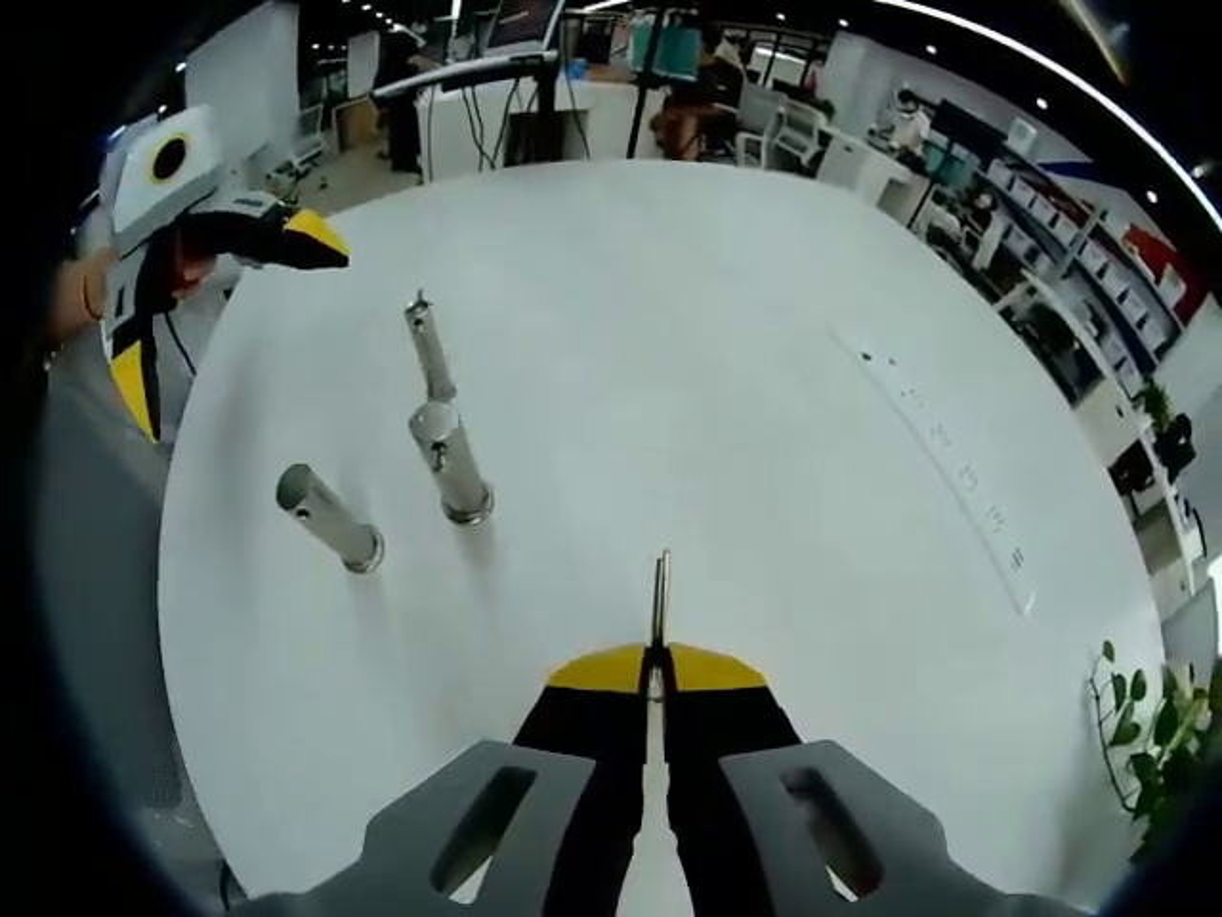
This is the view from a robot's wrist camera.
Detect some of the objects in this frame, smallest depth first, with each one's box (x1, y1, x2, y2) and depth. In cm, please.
silver metal cylinder: [277, 464, 384, 573]; 10.7 cm
silver metal cylinder: [409, 401, 495, 525]; 12.9 cm
silver metal cylinder: [405, 290, 456, 403]; 20.6 cm

